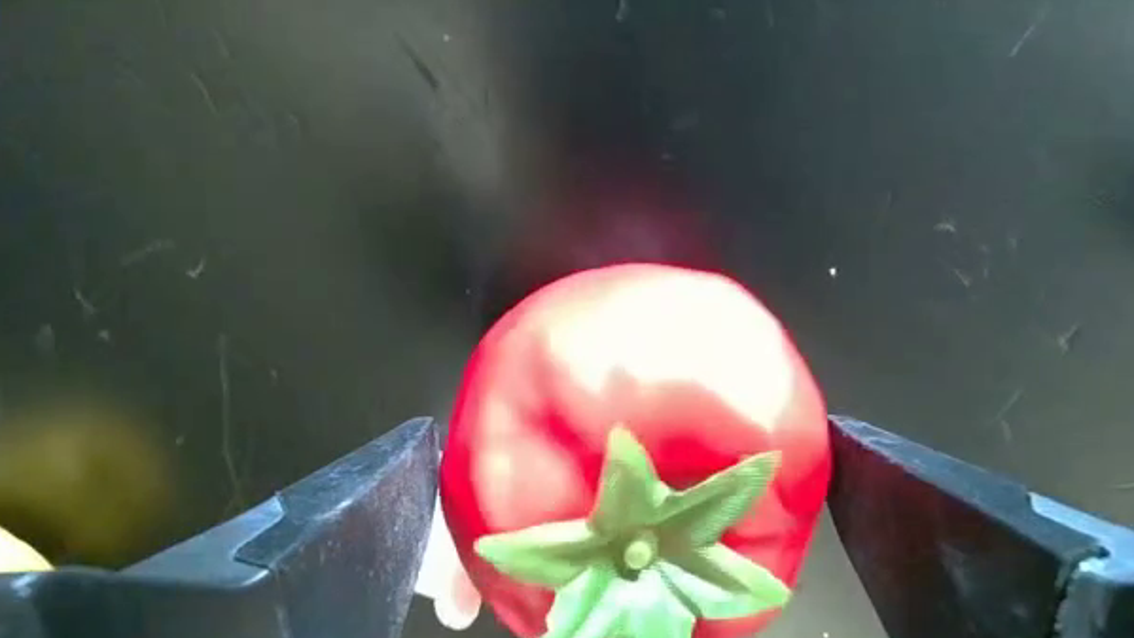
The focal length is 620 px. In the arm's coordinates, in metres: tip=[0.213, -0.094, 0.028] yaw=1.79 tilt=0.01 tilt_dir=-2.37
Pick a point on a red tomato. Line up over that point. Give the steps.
Red tomato: pixel (631, 515)
Where the gripper would land: (639, 443)
Gap right in the image ≈ -0.002 m
Gap up in the image ≈ 0.000 m
Image right, in the arm's axes = (cos(yaw), sin(yaw)) = (cos(1.79), sin(1.79)) = (-0.217, 0.976)
Image up, in the arm's axes = (-sin(yaw), cos(yaw)) = (-0.976, -0.217)
Move = gap right × image right + gap up × image up = -0.002 × (-0.217, 0.976) + 0.000 × (-0.976, -0.217) = (0.000, -0.002) m
Goal = tip + move = (0.213, -0.094) + (0.000, -0.002) = (0.213, -0.096) m
Length of the move = √(0.000² + (-0.002)²) = 0.002 m
Lined up to begin with (within 0.02 m)? 0.002 < 0.02, so yes
